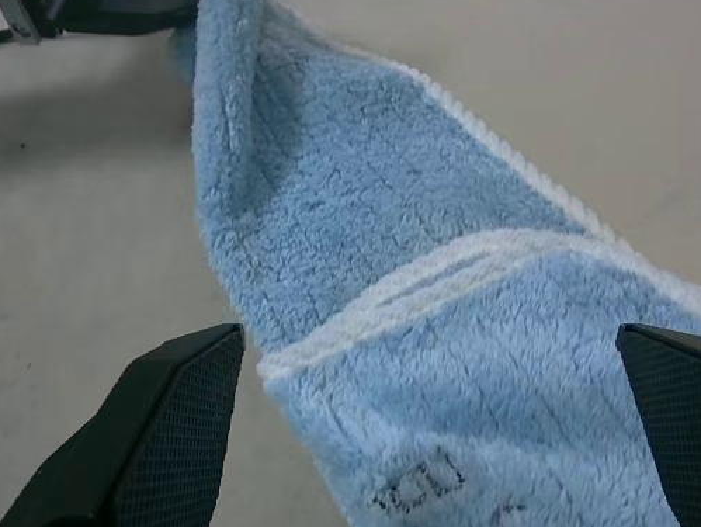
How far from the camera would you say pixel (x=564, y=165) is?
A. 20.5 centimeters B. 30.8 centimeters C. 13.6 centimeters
A.
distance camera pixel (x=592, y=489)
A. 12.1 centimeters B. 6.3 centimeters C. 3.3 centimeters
A.
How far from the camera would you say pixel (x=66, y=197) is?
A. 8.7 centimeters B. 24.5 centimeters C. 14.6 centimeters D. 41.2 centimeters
B.
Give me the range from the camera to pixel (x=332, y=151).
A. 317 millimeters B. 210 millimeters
B.
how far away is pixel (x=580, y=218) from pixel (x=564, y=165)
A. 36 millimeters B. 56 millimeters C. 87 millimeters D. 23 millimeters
A.
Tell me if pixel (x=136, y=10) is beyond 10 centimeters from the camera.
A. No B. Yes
B.
